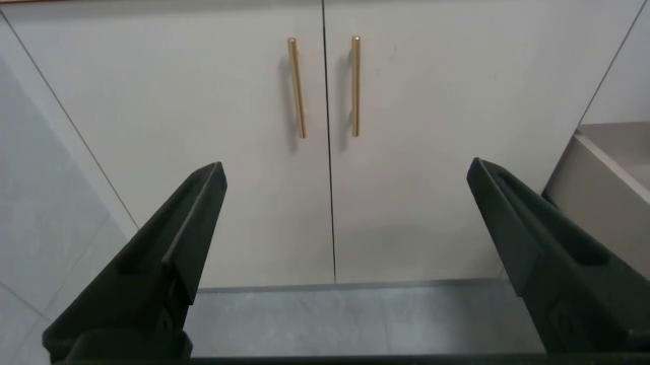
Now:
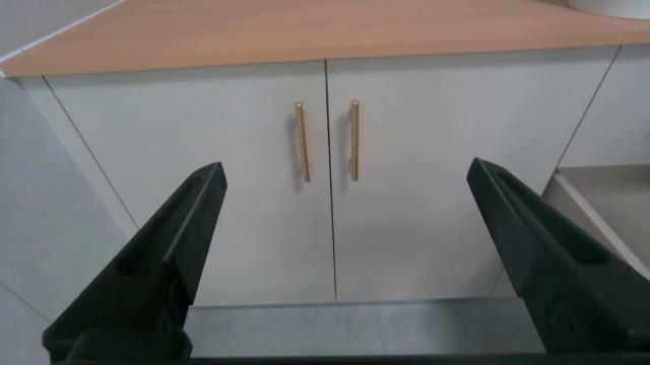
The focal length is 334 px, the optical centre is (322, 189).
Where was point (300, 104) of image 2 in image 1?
[293, 41]
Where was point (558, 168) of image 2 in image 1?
[579, 128]
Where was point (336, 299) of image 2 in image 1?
[335, 280]
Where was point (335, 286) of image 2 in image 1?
[334, 265]
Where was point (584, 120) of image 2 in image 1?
[613, 65]
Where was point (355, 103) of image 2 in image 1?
[357, 40]
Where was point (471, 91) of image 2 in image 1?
[487, 27]
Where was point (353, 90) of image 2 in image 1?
[354, 23]
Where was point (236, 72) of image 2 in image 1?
[221, 1]
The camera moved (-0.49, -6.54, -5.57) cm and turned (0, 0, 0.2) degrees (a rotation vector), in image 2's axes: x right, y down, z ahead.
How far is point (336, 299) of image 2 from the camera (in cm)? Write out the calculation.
Match in image 1: (335, 280)
Lens distortion: small
Corrected for the turn = (335, 280) rotated by (0, 0, -0.2) degrees = (335, 280)
Parallax in y = 280 - 299 = -19 px
Pixels from centre = 280 - 189 = 91 px
Depth = (focal length * move down - pixels from centre * move ahead) / parallax = (334 * (-6.54) - 91 * (-5.57)) / (-19) = (-2184.36 - (-506.87)) / (-19) = -1677.49 / (-19) = 88.3 cm
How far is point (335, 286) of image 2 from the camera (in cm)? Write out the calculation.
Match in image 1: (334, 265)
Lens distortion: small
Corrected for the turn = (334, 265) rotated by (0, 0, -0.2) degrees = (334, 265)
Parallax in y = 265 - 286 = -21 px
Pixels from centre = 265 - 189 = 76 px
Depth = (focal length * move down - pixels from centre * move ahead) / parallax = (334 * (-6.54) - 76 * (-5.57)) / (-21) = (-2184.36 - (-423.32)) / (-21) = -1761.04 / (-21) = 83.9 cm
